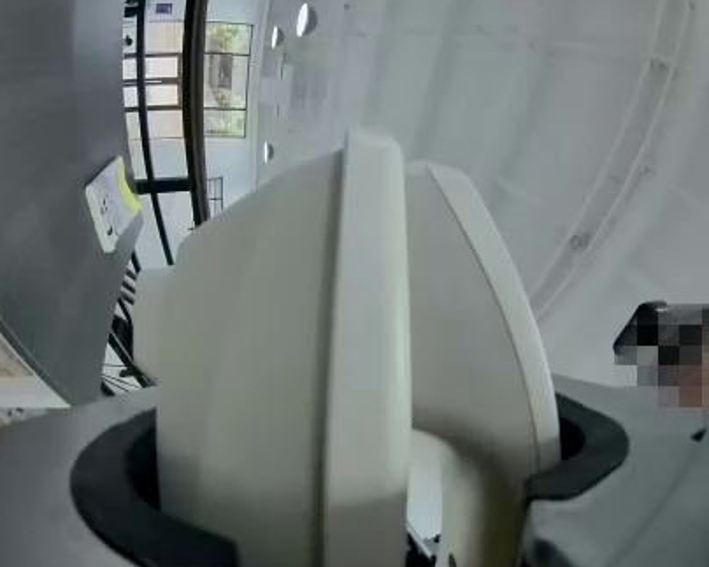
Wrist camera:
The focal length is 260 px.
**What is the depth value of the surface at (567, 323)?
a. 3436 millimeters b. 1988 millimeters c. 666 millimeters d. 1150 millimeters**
b. 1988 millimeters

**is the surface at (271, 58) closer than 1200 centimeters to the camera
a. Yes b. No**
a. Yes

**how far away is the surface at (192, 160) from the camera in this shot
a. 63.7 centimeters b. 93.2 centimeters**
b. 93.2 centimeters

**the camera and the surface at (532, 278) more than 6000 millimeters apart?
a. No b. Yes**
a. No

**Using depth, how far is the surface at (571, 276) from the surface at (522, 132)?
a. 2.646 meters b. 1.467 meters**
b. 1.467 meters

